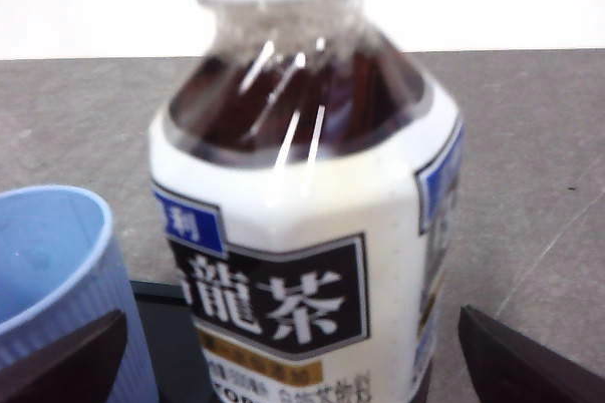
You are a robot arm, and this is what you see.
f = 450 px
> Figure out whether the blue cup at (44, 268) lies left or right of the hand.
left
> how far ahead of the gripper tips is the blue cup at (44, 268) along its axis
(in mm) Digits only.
74
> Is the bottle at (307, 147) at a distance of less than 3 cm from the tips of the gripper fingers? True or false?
false
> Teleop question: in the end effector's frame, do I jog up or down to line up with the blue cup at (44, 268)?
down
